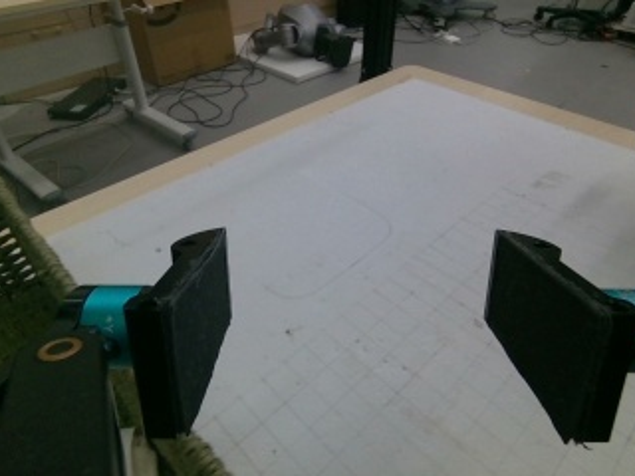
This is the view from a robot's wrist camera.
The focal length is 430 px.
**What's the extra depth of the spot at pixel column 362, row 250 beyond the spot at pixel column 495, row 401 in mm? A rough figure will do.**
111 mm.

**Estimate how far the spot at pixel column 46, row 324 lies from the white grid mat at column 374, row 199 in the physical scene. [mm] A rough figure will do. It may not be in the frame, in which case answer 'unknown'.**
313 mm.

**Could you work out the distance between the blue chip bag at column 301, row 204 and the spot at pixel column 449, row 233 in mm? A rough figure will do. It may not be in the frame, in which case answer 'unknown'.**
unknown

